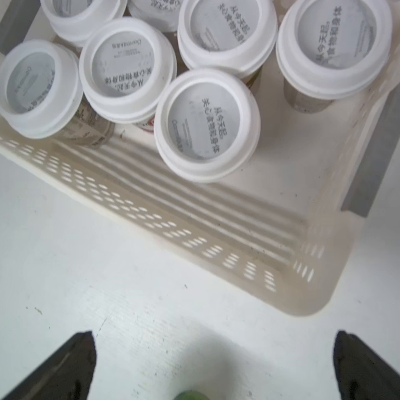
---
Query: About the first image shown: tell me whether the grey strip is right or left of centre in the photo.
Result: right
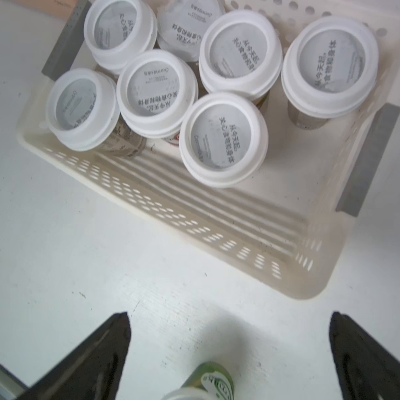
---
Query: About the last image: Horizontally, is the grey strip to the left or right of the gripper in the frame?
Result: right
